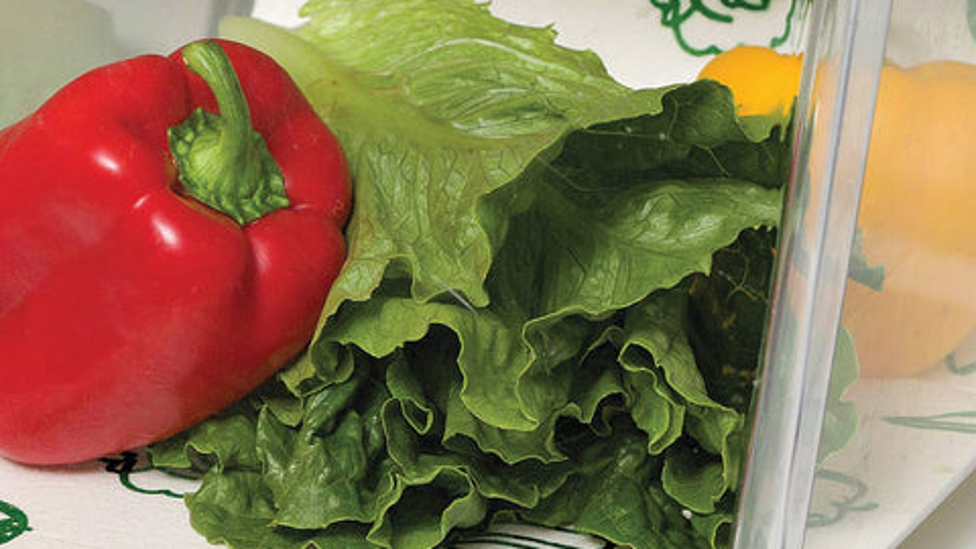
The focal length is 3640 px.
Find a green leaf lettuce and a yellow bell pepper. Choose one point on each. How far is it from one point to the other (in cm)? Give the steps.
Green leaf lettuce: at (505, 301), depth ≈ 90.9 cm
Yellow bell pepper: at (909, 202), depth ≈ 85.5 cm
Offset across the image ≈ 9.5 cm
Depth offset = 90.9 - 85.5 = 5.4 cm
Total distance = √(offset across the image² + depth offset²) = √(9.5² + 5.4²) = 10.9 cm
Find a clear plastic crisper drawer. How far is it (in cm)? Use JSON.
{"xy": [474, 271], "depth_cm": 90.4}
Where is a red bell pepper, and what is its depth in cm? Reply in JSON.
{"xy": [135, 253], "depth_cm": 94.2}
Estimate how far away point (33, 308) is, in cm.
96.5
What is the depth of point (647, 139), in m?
0.920
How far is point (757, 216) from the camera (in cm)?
89.5
